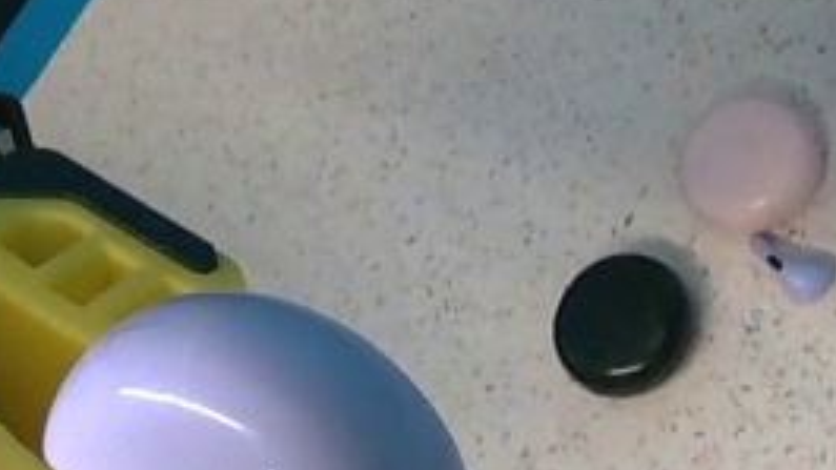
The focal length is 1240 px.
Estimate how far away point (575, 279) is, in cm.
42.3
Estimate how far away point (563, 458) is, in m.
0.415
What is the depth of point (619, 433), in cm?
40.9
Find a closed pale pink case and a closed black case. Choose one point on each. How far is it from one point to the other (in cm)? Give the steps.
Closed pale pink case: pixel (755, 149), depth ~ 41.2 cm
Closed black case: pixel (623, 317), depth ~ 40.8 cm
Offset in the image plane ~ 7.1 cm
Depth offset = 41.2 - 40.8 = 0.4 cm
Distance = sqrt(offset in the image plane**2 + depth offset**2) = sqrt(7.1**2 + 0.4**2) = 7.1 cm
